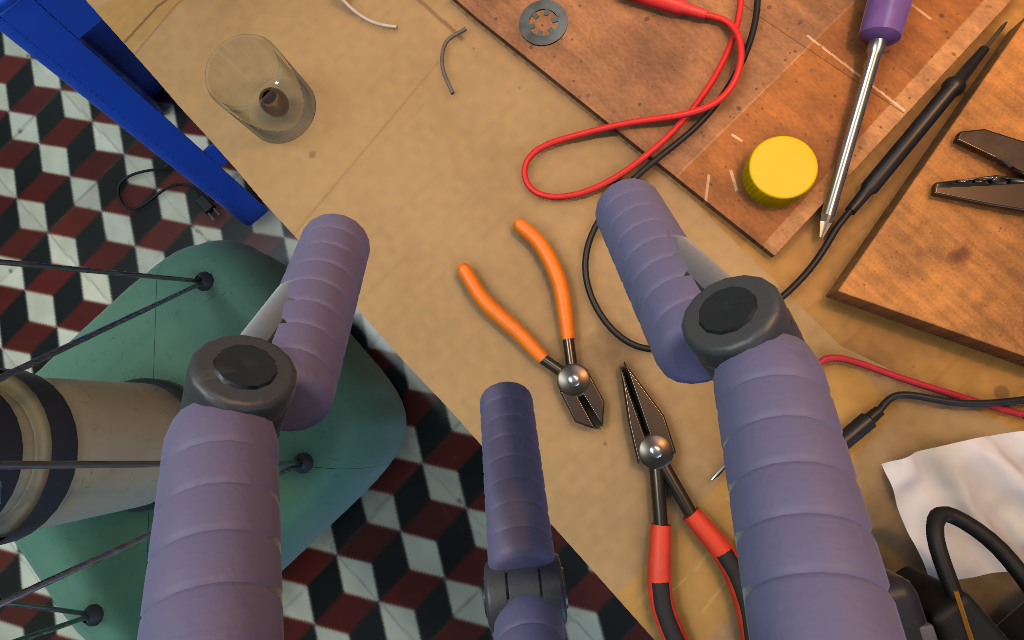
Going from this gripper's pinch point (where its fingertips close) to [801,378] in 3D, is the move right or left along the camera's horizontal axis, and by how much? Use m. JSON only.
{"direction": "right", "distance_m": 0.039}

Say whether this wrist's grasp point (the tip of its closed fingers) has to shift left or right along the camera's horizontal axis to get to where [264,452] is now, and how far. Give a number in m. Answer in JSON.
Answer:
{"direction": "left", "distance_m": 0.027}

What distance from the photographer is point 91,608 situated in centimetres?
78.9

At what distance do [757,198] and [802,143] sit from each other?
1.27 inches

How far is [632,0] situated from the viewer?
0.33 meters

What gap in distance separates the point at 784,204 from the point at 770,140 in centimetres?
3.2

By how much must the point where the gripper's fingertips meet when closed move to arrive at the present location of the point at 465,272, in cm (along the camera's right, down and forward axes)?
(-2.0, -2.5, 18.6)

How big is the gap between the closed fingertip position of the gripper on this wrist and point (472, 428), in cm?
19.2

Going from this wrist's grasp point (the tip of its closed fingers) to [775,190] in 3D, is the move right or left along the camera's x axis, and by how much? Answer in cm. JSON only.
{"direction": "right", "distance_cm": 13.2}

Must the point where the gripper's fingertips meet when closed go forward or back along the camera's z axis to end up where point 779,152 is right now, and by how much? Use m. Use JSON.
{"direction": "forward", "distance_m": 0.166}

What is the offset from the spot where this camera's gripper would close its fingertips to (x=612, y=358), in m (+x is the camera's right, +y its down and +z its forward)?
(0.055, 0.020, 0.179)

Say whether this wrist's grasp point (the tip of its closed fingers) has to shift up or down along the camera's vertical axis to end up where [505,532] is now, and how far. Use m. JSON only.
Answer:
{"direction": "down", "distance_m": 0.044}

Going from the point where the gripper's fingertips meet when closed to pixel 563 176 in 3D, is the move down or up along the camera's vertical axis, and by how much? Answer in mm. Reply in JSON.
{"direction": "up", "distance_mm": 77}

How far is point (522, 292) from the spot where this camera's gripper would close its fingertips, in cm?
19.0

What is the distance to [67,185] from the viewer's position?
1.12m

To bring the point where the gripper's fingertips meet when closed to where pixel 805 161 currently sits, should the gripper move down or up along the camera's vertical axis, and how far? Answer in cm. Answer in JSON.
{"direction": "up", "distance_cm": 7.7}

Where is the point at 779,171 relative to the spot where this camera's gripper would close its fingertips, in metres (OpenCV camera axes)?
(0.134, -0.072, 0.165)

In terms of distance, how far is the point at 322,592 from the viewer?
96.3cm

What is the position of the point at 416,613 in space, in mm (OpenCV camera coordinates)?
(-149, 457, 941)

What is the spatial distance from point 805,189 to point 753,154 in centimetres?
3.0
